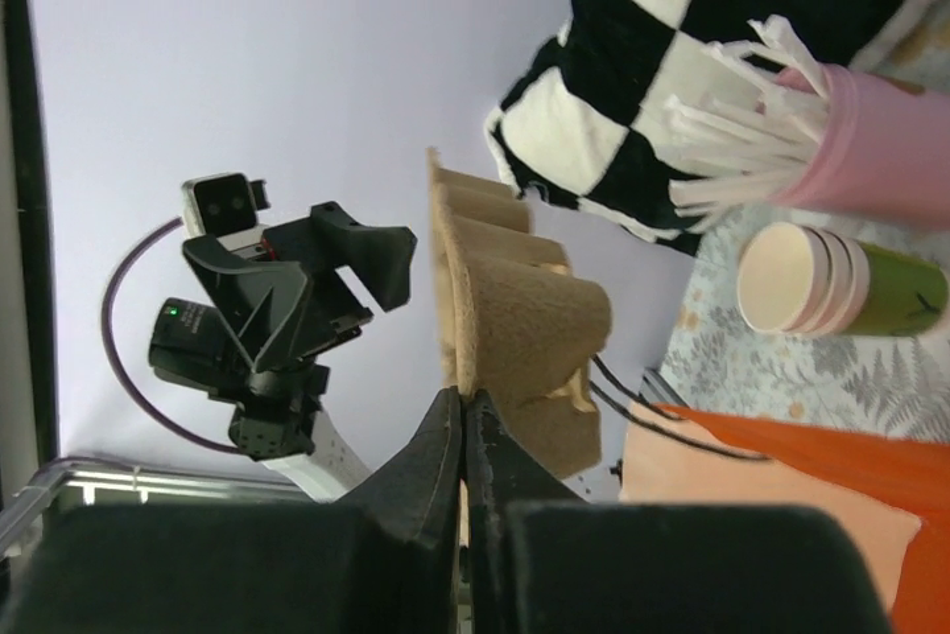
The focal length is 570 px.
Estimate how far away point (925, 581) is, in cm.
19.0
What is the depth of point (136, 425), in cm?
92.2
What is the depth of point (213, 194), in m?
0.407
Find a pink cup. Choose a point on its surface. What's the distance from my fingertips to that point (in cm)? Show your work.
Where the fingertips would meet: pixel (466, 394), depth ≈ 14.9 cm
Pink cup: pixel (913, 164), depth ≈ 41.2 cm
Forward = object depth − fingertip depth = 41.2 − 14.9 = 26.3 cm
Right of the fingertips ≈ 32.5 cm
Down from the fingertips ≈ -13.5 cm
Straight-line distance = √(forward² + right² + down²) = √(26.3² + 32.5² + (-13.5)²) = 43.9 cm
